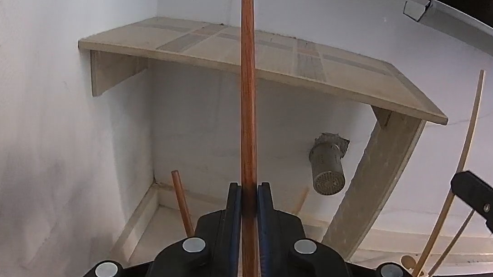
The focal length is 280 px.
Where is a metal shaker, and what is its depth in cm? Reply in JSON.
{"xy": [328, 166], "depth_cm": 32.6}
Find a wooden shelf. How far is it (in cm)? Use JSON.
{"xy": [266, 57], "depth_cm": 21.4}
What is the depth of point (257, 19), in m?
0.309
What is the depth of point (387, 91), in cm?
19.6
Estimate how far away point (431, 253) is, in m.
0.429
